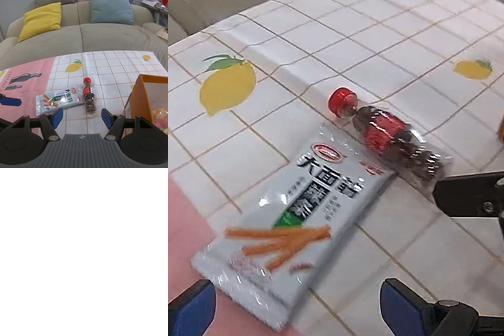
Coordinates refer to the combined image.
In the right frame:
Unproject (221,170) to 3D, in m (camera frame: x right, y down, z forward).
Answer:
(-0.078, 0.002, 0.251)

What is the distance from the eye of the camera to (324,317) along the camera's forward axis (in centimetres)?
19.3

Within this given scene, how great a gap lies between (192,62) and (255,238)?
0.670 feet

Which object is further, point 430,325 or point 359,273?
point 359,273

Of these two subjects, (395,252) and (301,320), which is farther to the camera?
(395,252)

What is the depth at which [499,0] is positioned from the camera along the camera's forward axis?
850 millimetres

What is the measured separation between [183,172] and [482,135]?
22.7cm

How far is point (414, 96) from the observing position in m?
0.31

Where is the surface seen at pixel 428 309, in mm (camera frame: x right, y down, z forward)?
(28, 41, 104)

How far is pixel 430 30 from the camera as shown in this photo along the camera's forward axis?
1.248 feet

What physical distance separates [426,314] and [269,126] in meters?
0.21

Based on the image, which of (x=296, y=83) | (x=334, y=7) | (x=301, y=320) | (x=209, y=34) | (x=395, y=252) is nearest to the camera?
(x=301, y=320)

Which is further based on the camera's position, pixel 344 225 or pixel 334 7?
pixel 334 7

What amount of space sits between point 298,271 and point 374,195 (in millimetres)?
71

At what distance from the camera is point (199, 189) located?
241 millimetres

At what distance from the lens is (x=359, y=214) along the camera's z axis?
0.23m

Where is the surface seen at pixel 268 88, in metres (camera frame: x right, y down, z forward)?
(-0.055, -0.067, 0.307)

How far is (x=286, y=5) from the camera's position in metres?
0.40

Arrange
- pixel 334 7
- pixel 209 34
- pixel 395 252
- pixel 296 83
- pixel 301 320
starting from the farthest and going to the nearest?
pixel 334 7 → pixel 209 34 → pixel 296 83 → pixel 395 252 → pixel 301 320

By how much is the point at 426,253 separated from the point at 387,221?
0.03 metres

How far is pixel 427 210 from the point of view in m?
0.24

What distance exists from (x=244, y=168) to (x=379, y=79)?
14.2cm

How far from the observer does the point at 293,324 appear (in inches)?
7.48
